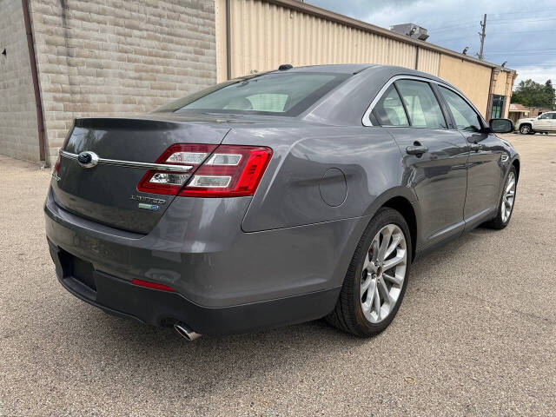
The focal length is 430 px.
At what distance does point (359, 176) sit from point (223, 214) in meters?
0.78

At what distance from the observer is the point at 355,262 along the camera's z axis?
84.9 inches

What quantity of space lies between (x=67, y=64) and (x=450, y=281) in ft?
27.0

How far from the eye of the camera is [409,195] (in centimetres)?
253

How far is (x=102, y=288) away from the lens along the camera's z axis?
195 centimetres

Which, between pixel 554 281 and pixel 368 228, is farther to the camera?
pixel 554 281

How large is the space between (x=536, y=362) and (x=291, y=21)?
11.8m

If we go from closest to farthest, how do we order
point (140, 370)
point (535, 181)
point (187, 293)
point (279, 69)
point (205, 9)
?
point (187, 293) → point (140, 370) → point (279, 69) → point (535, 181) → point (205, 9)

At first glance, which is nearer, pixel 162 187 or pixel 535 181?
pixel 162 187

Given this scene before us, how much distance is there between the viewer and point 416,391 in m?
1.96

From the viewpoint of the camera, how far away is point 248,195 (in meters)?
1.70

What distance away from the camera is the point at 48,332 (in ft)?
8.07

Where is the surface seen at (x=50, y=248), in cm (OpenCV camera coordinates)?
(-125, 22, 237)

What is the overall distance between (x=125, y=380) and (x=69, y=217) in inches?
32.7

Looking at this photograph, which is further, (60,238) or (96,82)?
(96,82)

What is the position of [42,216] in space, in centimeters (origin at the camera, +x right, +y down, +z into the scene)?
(-282, 10, 513)

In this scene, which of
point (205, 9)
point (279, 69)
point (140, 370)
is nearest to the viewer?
point (140, 370)

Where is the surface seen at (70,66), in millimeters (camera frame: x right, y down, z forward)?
(-4095, -2808, 8484)

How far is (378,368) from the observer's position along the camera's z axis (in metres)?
2.13

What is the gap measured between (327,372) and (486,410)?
27.6 inches

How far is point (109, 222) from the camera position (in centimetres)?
190

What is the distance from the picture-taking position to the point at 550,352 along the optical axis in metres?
2.29

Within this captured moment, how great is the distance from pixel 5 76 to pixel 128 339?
10.2m
